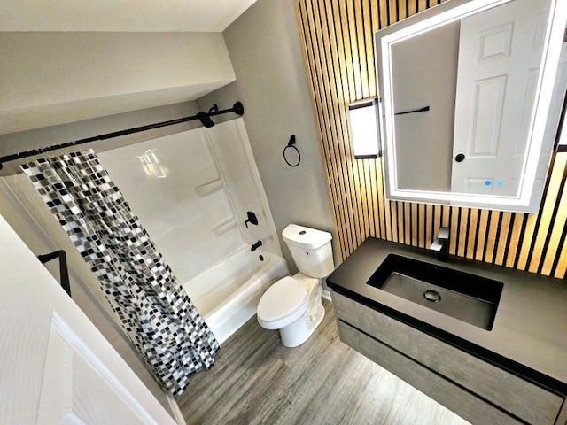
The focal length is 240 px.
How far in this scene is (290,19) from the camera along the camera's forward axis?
1439 mm

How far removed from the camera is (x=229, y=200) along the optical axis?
2.78 m

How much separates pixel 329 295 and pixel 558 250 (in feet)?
5.18

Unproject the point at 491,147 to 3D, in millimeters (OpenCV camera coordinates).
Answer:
(926, -290, 1064)

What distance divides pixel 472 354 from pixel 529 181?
0.75 m

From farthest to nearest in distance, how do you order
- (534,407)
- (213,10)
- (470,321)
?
1. (213,10)
2. (470,321)
3. (534,407)

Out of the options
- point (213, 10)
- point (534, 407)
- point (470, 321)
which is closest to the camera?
point (534, 407)

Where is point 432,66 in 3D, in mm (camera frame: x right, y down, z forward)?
(682, -666, 1091)

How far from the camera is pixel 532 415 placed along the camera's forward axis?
90 centimetres

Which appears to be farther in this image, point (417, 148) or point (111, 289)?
point (111, 289)

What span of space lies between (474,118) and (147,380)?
8.02ft

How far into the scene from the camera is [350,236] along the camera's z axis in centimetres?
180

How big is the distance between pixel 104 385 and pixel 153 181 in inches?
81.9

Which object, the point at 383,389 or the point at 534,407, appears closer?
the point at 534,407

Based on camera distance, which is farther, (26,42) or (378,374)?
(378,374)

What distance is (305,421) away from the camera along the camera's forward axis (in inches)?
58.3

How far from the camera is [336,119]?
1.49 meters

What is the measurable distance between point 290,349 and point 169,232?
5.23ft

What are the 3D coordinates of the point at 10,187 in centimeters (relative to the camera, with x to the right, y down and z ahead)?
(-160, -15, 140)

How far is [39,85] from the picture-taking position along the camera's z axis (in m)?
1.20

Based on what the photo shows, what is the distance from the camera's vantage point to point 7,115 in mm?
1238

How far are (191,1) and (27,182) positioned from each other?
1439 millimetres

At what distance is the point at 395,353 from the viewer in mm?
1302
